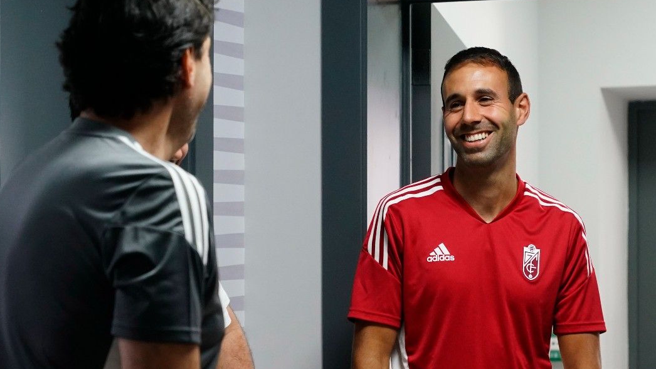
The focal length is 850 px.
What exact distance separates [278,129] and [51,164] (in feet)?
3.65

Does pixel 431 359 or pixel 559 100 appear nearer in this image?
pixel 431 359

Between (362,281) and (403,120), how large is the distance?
594 mm

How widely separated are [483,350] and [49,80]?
3.02 feet

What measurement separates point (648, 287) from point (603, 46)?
1.29 m

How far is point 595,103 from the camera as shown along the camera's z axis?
12.5ft

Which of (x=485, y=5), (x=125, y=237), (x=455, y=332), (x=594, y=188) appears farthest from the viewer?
(x=594, y=188)

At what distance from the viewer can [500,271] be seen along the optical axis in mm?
1595

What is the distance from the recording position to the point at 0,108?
1.39 metres

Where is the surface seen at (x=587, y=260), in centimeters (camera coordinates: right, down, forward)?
(52, 15, 168)

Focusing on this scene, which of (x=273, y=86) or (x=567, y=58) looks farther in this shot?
(x=567, y=58)

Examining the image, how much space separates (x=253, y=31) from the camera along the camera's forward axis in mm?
1851

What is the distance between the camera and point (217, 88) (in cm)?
179

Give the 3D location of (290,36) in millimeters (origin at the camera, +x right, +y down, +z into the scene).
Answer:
(-82, -319, 1836)

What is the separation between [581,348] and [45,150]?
1.19m

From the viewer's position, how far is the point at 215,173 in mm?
1774

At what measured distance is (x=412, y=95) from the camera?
7.07 ft

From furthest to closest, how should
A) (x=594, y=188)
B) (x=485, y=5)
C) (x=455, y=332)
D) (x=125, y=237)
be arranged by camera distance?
(x=594, y=188), (x=485, y=5), (x=455, y=332), (x=125, y=237)

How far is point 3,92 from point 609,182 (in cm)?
316

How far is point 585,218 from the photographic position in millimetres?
3786

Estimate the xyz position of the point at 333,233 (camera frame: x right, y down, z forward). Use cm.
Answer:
(1, 10, 180)

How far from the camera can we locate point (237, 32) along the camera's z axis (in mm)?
1842

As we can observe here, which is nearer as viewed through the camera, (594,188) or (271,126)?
(271,126)
